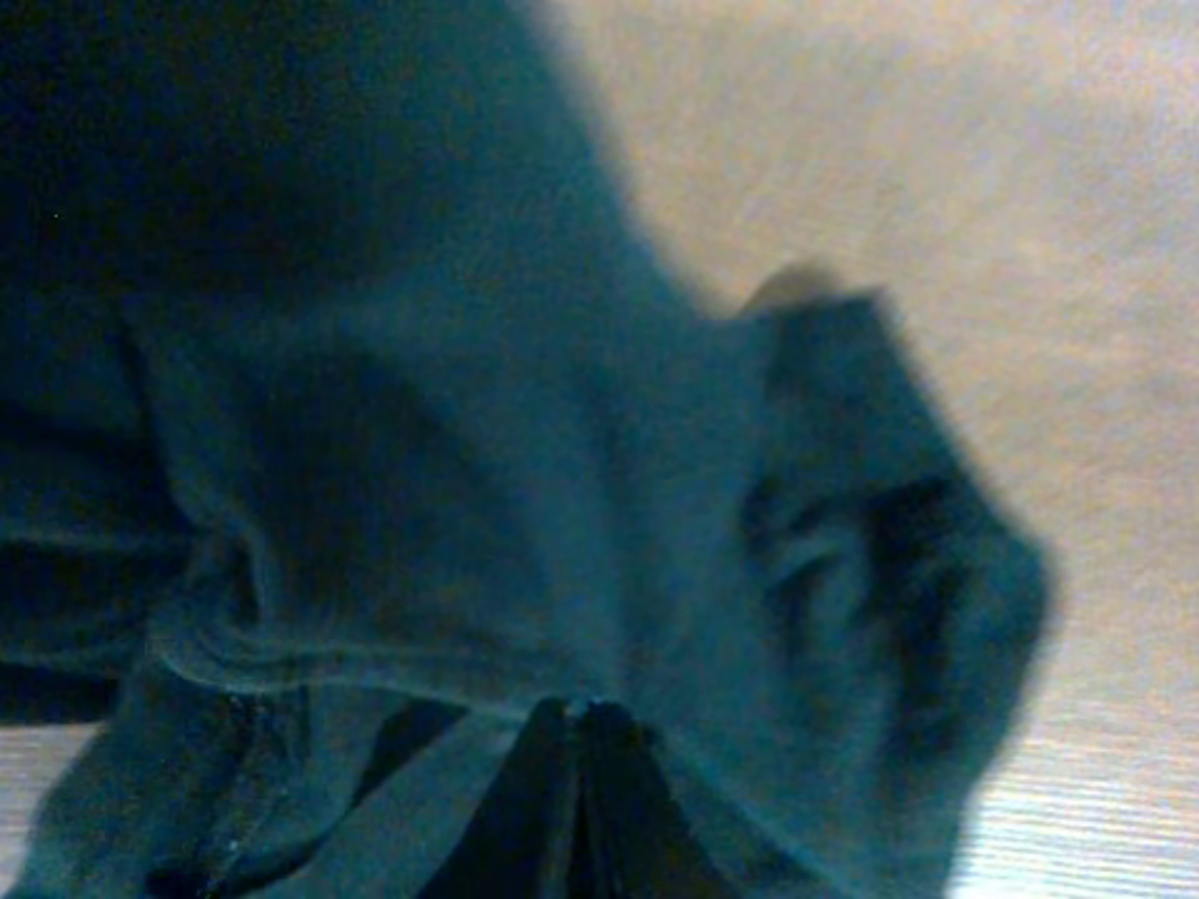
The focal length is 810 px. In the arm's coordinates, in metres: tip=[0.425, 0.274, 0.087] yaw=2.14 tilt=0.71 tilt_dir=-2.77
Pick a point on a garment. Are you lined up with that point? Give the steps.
Garment: pixel (498, 558)
Going straight down, the gripper lands at: (509, 704)
Gap right in the picture ~ -0.003 m
Gap up in the picture ~ 0.034 m
Picture right, in the arm's axes = (cos(yaw), sin(yaw)) = (cos(2.14), sin(2.14)) = (-0.539, 0.842)
Picture up, in the arm's axes = (-sin(yaw), cos(yaw)) = (-0.842, -0.539)
Move = gap right * picture right + gap up * picture up = -0.003 * (-0.539, 0.842) + 0.034 * (-0.842, -0.539) = (-0.027, -0.021) m
New position = tip + move = (0.425, 0.274) + (-0.027, -0.021) = (0.398, 0.253) m
Distance to move = sqrt((-0.027)**2 + (-0.021)**2) = 0.034 m
Lined up (within 0.02 m)? 0.034 >= 0.02, so no
